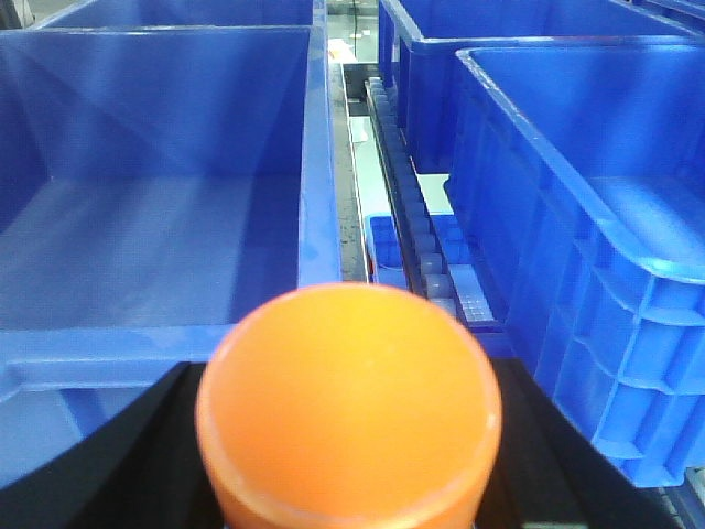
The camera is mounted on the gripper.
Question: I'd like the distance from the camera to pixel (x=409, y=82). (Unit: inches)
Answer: 24.2

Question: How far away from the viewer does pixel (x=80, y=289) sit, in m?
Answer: 0.470

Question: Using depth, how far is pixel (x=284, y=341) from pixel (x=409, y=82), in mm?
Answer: 568

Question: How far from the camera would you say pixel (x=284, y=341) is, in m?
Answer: 0.087

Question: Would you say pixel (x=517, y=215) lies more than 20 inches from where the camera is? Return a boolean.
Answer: False

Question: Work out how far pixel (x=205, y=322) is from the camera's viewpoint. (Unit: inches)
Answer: 17.0

